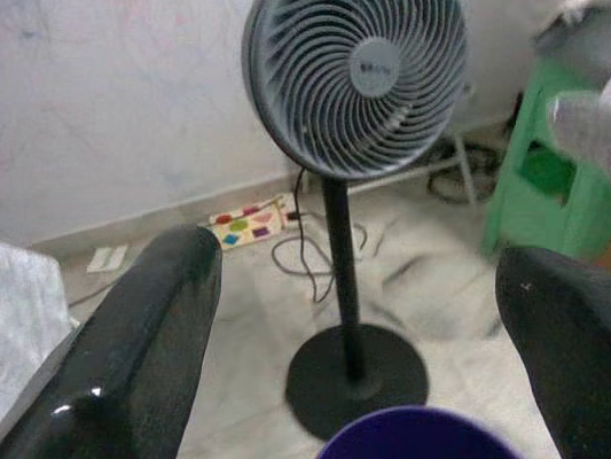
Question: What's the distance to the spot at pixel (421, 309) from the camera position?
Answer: 1.09m

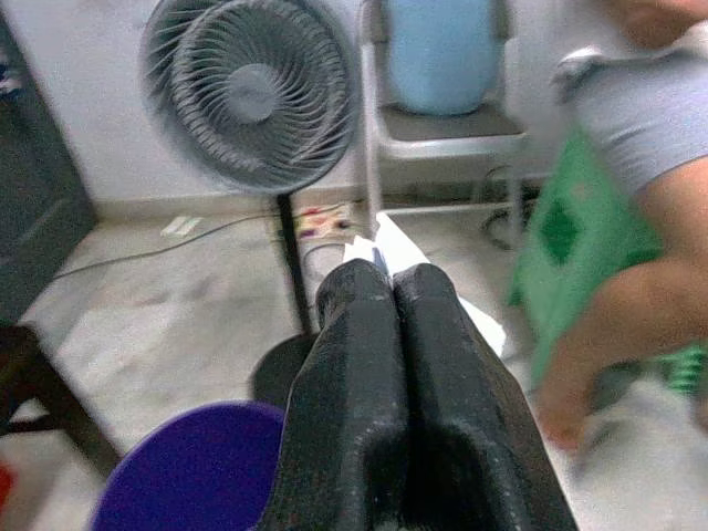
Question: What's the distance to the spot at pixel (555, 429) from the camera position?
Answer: 0.85m

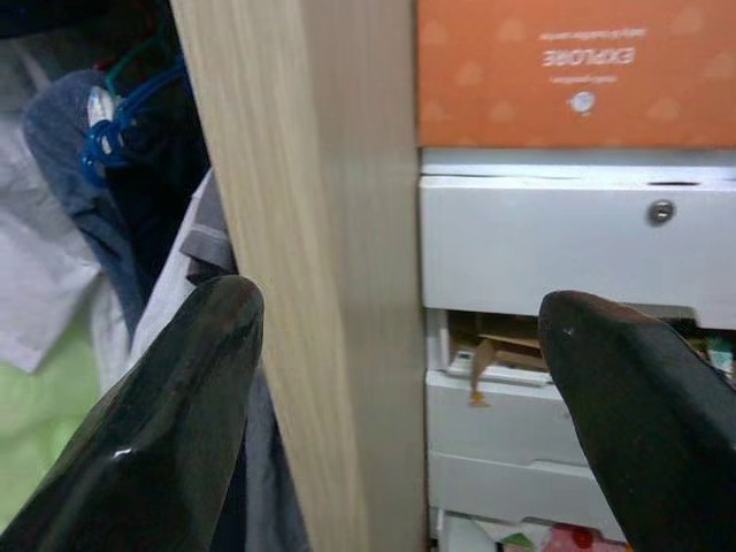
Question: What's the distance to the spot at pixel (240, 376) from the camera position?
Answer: 0.08m

